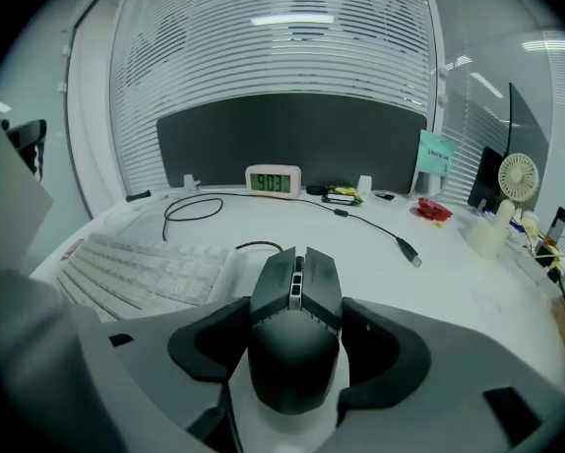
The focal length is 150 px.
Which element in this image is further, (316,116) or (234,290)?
(316,116)

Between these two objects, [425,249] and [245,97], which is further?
[245,97]

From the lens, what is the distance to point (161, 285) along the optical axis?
11.7 centimetres

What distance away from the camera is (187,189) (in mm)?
441

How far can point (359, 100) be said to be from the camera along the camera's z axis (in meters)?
0.261

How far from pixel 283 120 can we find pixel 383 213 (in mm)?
322

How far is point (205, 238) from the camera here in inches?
9.70

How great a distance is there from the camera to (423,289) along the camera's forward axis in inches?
5.57

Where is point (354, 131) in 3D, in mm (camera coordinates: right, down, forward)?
(174, -233, 303)

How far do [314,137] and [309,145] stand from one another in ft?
0.075

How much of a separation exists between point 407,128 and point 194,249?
0.512 m

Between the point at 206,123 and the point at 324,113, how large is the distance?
30.9cm

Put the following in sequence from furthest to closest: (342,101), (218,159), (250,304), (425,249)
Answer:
(218,159) > (342,101) > (425,249) > (250,304)

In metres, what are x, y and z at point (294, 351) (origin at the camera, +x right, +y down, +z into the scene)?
(0.007, 0.077, 0.076)

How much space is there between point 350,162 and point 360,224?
0.592ft

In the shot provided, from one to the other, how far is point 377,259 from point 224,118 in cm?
46.0

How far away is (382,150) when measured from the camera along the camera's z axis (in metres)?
0.311

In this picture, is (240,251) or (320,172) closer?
(240,251)

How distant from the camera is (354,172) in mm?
356

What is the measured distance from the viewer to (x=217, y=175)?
0.415 meters

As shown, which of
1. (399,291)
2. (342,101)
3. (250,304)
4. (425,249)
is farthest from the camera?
(342,101)

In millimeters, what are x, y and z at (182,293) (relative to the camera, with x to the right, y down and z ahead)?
(-89, 59, 112)

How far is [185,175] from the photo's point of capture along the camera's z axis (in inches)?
16.67
